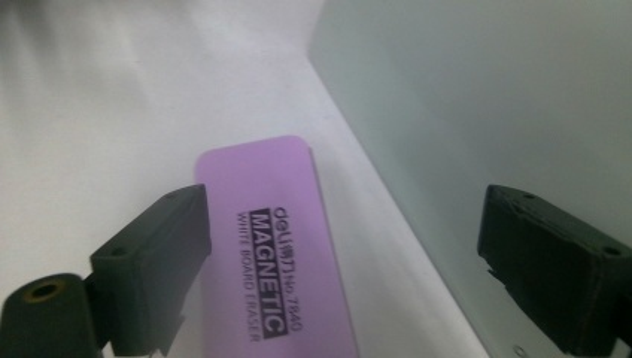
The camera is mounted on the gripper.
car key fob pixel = not in the image
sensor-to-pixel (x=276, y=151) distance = 13.9cm
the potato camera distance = potato not found
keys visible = NO
